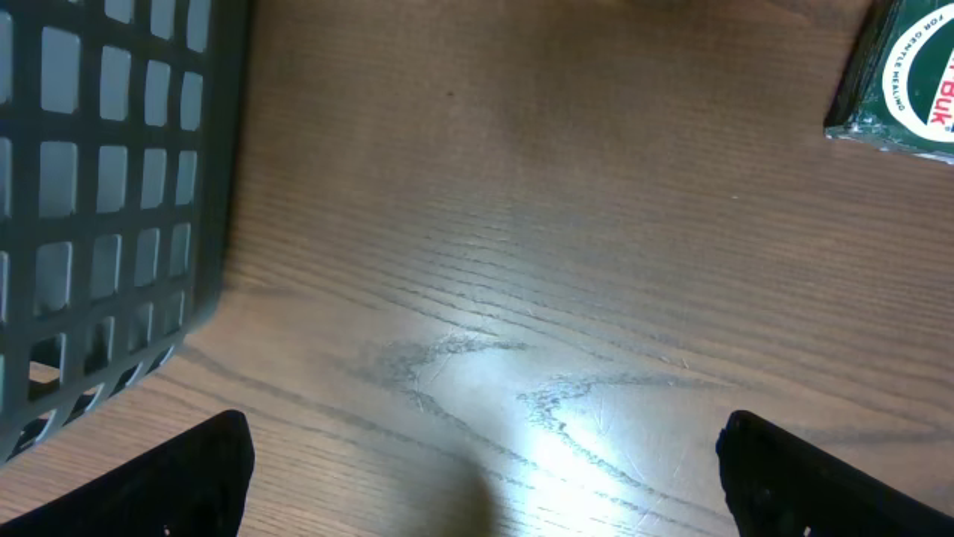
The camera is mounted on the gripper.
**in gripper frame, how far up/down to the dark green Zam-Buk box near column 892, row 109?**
43 mm up.

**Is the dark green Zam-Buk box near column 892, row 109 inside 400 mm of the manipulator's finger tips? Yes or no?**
Yes.

